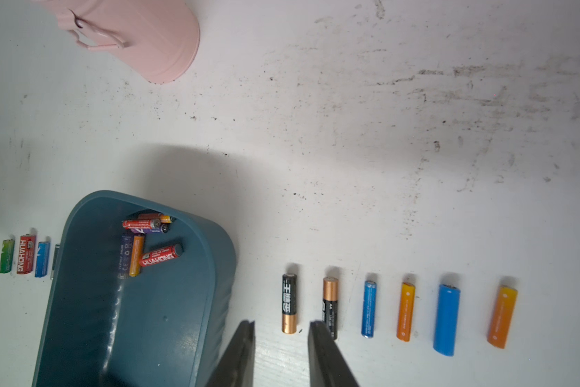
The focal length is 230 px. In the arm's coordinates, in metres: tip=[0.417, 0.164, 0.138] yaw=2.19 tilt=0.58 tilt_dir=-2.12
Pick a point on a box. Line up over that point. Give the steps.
Box: at (142, 336)
Where the gripper would land: (311, 268)
Offset right in the image ≈ -0.189 m
Offset up in the image ≈ -0.081 m
Image right, in the arm's axes = (cos(yaw), sin(yaw)) = (cos(2.19), sin(2.19)) = (-0.580, 0.814)
Image up, in the arm's axes = (-sin(yaw), cos(yaw)) = (-0.814, -0.580)
Move = offset right × image right + offset up × image up = -0.189 × (-0.580, 0.814) + (-0.081) × (-0.814, -0.580) = (0.176, -0.107) m
Target = tip + move = (0.417, 0.164) + (0.176, -0.107) = (0.593, 0.057) m
Distance to move = √(0.176² + (-0.107)²) = 0.206 m
Lined up already (within 0.02 m)? 0.206 ≥ 0.02, so no
